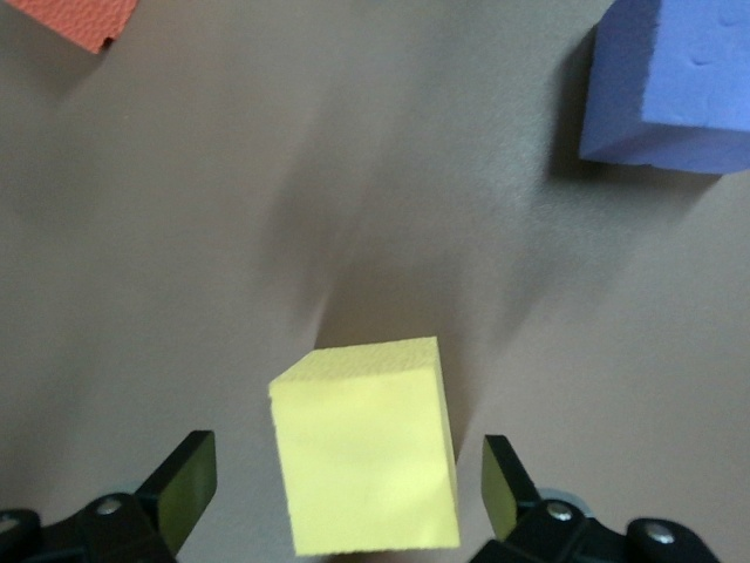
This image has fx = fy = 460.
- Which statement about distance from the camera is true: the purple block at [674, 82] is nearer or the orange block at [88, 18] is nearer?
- the purple block is nearer
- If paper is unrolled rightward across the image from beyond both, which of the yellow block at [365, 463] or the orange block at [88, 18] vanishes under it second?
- the yellow block
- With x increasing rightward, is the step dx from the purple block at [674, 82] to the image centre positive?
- no
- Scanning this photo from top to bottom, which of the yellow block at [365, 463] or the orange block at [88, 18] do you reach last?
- the yellow block
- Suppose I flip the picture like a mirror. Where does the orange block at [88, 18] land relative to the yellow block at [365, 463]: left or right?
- right
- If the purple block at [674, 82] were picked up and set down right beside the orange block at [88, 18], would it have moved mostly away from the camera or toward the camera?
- away from the camera
